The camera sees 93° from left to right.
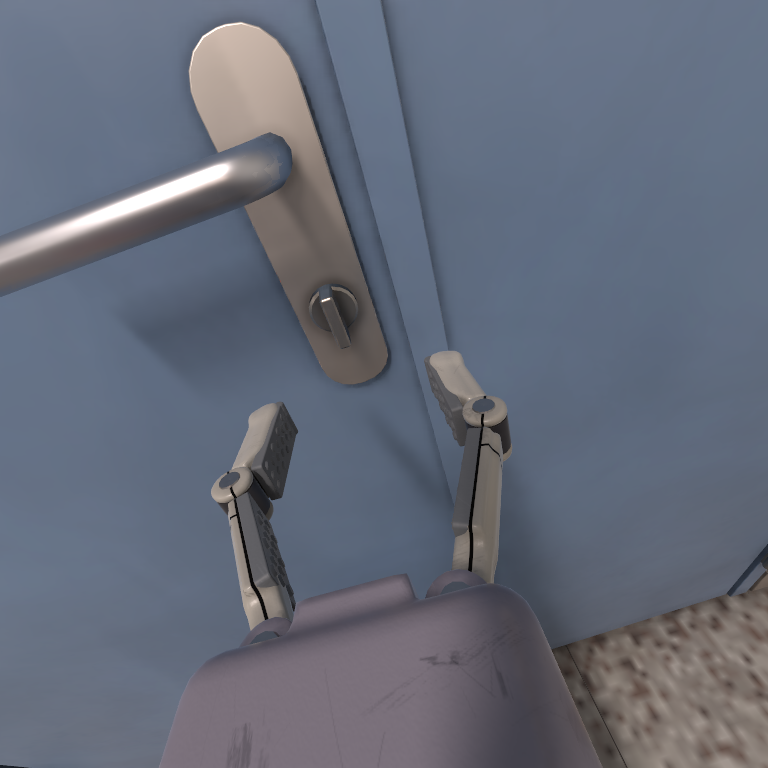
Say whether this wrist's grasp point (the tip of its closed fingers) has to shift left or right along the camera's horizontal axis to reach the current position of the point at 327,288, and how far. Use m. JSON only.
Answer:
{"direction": "left", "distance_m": 0.023}

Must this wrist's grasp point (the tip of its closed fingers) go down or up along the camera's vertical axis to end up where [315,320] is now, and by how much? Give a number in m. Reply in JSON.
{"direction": "up", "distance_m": 0.049}

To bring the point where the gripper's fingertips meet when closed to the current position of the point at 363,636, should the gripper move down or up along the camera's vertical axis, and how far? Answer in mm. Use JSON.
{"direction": "down", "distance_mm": 25}

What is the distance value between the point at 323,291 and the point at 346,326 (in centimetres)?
2.8

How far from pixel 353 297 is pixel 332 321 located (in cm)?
2.5

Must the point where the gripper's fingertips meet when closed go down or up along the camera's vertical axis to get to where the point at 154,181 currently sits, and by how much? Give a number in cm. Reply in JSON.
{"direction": "up", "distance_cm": 8.3}

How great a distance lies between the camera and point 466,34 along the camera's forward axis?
168 millimetres

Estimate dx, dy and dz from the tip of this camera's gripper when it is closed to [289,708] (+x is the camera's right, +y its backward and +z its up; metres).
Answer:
(-0.003, 0.083, -0.031)

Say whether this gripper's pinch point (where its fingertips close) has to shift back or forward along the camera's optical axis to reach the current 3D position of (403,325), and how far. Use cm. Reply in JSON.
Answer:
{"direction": "forward", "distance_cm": 12.3}

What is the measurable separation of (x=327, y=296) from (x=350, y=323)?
0.109 ft

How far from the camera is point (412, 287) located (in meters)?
0.231

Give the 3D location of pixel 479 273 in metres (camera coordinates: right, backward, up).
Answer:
(0.064, -0.241, 0.074)

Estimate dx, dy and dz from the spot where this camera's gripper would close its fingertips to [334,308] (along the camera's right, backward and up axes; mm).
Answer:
(-19, -70, 52)

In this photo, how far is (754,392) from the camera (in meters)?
0.377

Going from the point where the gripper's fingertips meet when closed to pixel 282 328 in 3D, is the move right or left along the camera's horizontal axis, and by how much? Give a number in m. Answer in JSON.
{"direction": "left", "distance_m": 0.058}

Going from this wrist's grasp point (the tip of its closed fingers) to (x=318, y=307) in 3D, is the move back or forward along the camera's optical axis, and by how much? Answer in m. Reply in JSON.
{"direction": "forward", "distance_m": 0.087}

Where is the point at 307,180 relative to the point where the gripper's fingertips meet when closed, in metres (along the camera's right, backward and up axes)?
(-0.030, -0.055, 0.114)

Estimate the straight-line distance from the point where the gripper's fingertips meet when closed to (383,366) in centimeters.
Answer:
13.4

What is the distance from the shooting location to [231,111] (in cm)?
16.2

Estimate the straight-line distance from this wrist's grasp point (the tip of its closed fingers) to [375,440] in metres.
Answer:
0.190
